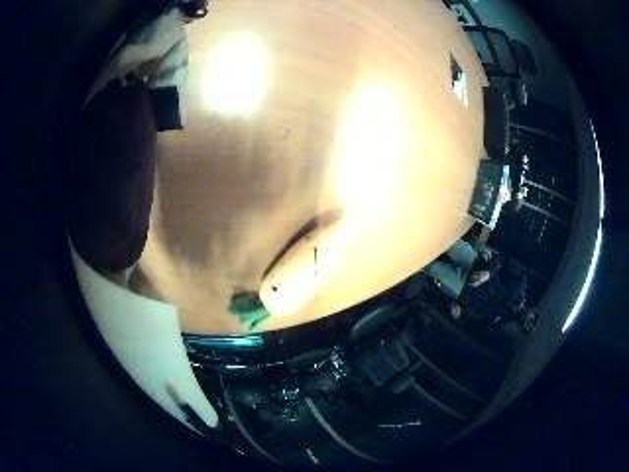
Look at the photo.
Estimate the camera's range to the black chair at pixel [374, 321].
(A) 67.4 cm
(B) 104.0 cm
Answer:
B
